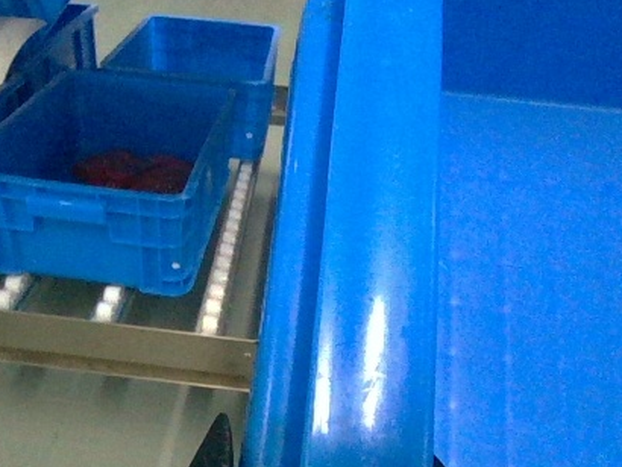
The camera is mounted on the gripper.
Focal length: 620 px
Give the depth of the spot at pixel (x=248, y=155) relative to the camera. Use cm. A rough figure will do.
Measured from the camera, the spot at pixel (x=248, y=155) is 120 centimeters away.
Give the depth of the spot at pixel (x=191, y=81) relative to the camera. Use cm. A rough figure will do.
Measured from the camera, the spot at pixel (x=191, y=81) is 109 centimeters away.
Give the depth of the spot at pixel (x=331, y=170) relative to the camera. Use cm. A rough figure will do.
Measured from the camera, the spot at pixel (x=331, y=170) is 9 centimeters away.
